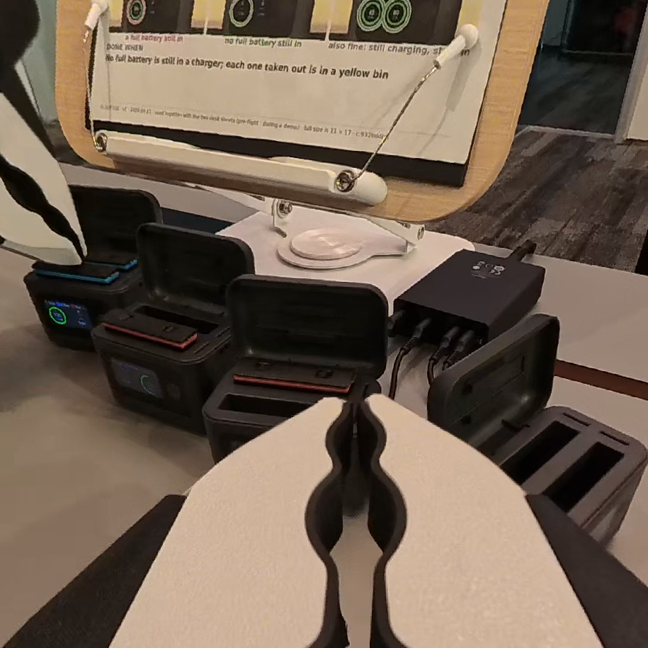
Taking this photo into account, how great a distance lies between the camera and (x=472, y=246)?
1.702 ft

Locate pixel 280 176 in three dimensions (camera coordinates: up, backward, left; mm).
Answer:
(78, -355, 22)

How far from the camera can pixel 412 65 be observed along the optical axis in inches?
13.18

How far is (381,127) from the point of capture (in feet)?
1.12

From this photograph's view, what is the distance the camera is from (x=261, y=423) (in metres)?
0.25

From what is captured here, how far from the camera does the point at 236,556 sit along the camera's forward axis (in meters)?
0.08

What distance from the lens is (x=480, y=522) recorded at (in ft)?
0.28

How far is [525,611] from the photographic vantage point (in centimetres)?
6.7

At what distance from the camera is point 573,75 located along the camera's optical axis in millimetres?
4730

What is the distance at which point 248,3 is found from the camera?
1.267ft

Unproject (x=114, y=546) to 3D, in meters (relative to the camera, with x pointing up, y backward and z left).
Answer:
(-0.034, -0.082, 0.031)
